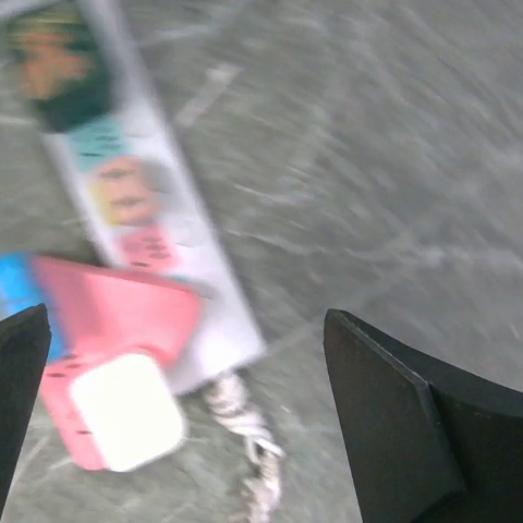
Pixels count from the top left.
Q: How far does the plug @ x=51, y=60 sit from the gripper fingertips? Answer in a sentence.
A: Right now, the plug @ x=51, y=60 is 19.7cm from the gripper tips.
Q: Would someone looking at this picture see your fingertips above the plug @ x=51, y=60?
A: No.
